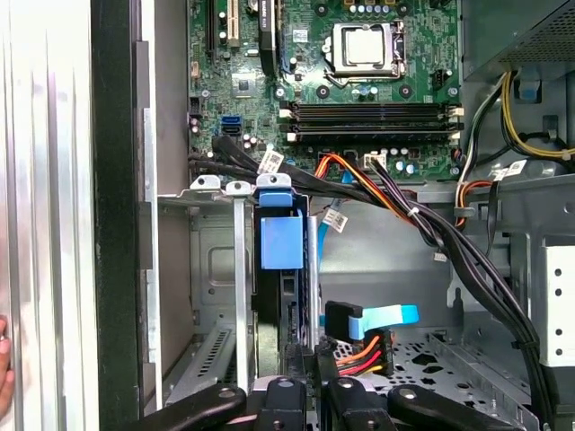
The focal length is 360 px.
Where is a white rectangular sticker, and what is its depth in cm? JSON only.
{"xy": [334, 219], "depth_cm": 28.5}
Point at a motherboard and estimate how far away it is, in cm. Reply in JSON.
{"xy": [306, 80], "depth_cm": 31.8}
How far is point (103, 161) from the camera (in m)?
0.16
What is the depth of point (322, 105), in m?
0.31
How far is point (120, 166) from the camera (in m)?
0.16
